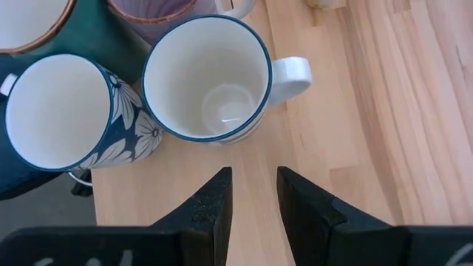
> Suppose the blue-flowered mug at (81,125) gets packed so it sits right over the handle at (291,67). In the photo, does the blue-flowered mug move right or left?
right
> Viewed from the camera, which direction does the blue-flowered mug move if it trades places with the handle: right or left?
right
